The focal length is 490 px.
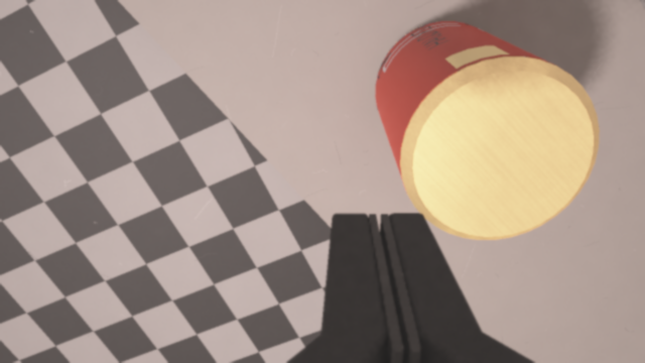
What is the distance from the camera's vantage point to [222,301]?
348 mm

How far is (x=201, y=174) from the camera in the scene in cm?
30.8

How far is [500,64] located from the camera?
170 mm

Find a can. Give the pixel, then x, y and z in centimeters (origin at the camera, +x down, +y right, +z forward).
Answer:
[484,130], at (-1.8, 5.8, 17.8)

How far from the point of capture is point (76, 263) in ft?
1.100

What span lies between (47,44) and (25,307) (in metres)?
0.191

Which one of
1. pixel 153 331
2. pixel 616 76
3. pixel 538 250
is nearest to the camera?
pixel 616 76

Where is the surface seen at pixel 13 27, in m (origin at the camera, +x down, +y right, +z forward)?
(-0.084, -0.169, 0.271)

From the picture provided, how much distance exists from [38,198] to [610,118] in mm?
354

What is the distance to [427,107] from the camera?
0.176 m

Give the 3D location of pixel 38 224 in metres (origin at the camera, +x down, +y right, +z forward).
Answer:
(0.028, -0.185, 0.323)

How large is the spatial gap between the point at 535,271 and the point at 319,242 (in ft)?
0.485

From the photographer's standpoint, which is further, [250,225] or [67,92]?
[250,225]

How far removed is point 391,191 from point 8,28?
23.7 cm

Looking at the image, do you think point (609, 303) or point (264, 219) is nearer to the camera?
point (264, 219)

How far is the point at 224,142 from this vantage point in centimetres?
29.9

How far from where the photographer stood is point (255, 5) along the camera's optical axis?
265mm

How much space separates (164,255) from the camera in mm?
332
